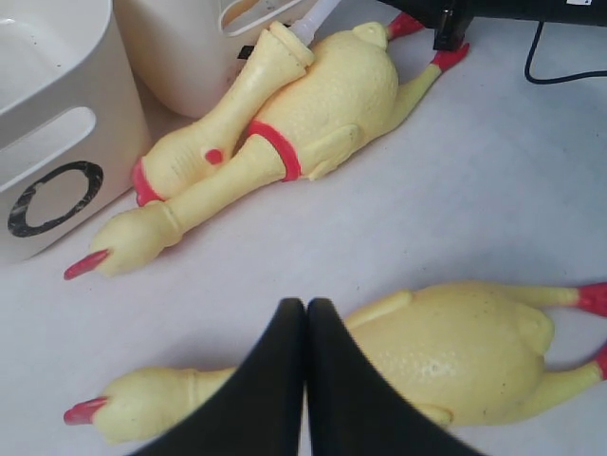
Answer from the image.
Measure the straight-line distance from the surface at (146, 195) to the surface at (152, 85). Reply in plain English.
A straight line from the surface at (146, 195) to the surface at (152, 85) would be 9.3 centimetres long.
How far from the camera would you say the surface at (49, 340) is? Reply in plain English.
The surface at (49, 340) appears at a camera distance of 31.3 centimetres.
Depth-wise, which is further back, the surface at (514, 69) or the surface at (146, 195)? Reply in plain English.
Out of the surface at (514, 69) and the surface at (146, 195), the one further from the camera is the surface at (514, 69).
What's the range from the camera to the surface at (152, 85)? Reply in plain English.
In this image, the depth of the surface at (152, 85) is roughly 36.3 centimetres.
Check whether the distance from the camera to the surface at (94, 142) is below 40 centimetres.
Yes.
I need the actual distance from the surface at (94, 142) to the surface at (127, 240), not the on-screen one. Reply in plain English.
distance from the surface at (94, 142) to the surface at (127, 240) is roughly 6.2 centimetres
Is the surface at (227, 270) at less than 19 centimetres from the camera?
No.
